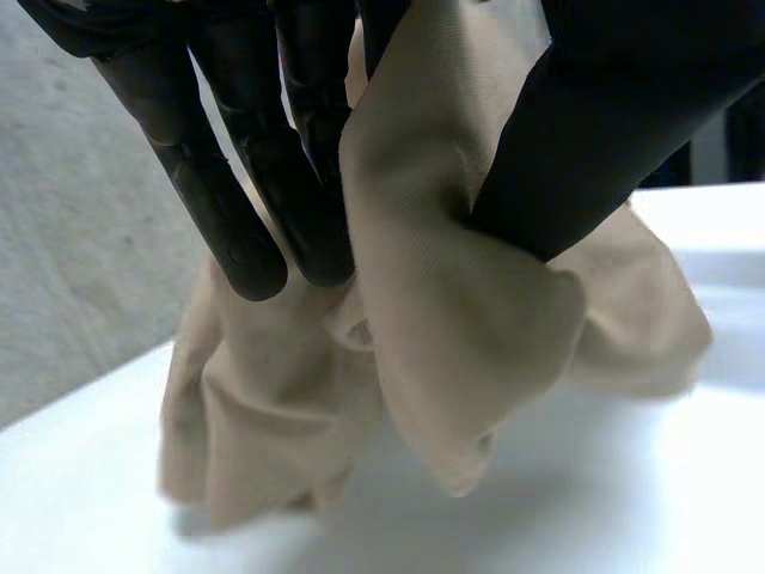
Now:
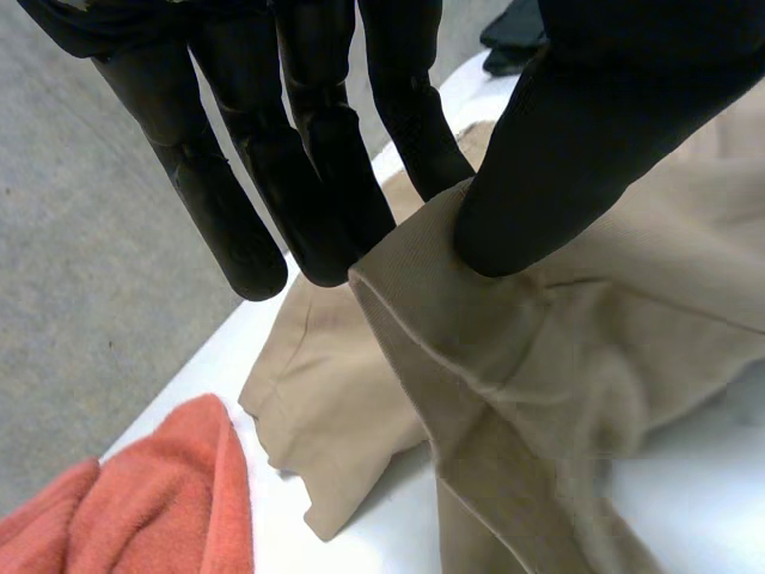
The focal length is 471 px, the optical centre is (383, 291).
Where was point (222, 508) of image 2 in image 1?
out of view
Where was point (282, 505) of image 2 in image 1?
out of view
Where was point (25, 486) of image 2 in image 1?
out of view
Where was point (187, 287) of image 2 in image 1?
[8, 355]
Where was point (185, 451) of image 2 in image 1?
out of view
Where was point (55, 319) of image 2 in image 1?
out of view
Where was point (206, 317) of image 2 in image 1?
[19, 397]
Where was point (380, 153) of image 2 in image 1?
hidden
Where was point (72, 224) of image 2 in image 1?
out of view
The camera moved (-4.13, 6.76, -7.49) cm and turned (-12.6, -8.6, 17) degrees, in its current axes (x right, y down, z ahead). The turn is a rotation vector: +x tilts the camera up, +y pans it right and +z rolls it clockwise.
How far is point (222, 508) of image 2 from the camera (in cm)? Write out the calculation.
In image 1: out of view, so can't triangulate
Depth: about 35.8 cm
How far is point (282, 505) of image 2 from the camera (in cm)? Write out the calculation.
In image 1: out of view, so can't triangulate
Depth: about 35.0 cm
